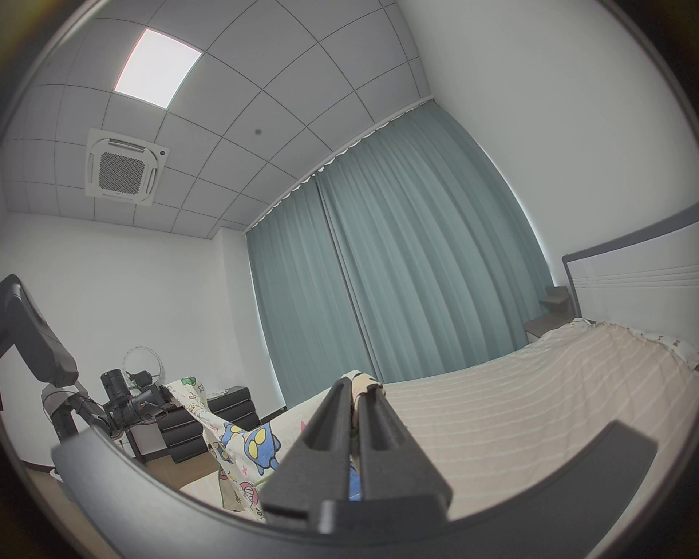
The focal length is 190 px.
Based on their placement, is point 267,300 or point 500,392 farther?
point 267,300

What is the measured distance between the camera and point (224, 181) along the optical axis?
1846 millimetres

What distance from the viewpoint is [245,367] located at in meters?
2.143

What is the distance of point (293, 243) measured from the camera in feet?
7.697

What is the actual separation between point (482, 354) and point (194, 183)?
3.400 m

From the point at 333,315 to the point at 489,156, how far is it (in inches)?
86.09

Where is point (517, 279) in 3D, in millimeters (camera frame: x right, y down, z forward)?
(1346, -2, 1188)

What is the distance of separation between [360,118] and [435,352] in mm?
2481

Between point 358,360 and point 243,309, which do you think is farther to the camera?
point 243,309

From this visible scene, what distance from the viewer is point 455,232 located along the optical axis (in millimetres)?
1430

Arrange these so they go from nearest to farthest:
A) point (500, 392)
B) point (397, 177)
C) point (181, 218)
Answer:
point (500, 392)
point (397, 177)
point (181, 218)

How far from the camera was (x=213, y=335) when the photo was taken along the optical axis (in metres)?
2.264

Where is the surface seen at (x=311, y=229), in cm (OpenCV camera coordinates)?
(-46.1, -60.9, 221.0)

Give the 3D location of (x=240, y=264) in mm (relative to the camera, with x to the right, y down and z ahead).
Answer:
(-1696, -240, 2671)

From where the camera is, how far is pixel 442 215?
148.6cm

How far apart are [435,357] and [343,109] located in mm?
2537

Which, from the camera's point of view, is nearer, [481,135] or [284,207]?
[481,135]

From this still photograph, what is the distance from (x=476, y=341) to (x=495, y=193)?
1.254 meters

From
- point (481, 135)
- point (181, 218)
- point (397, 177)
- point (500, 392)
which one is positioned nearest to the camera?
point (500, 392)

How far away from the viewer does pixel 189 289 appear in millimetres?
2180

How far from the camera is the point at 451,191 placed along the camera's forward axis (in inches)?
57.10

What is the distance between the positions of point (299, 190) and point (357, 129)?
108.0cm

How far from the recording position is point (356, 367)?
1.780m
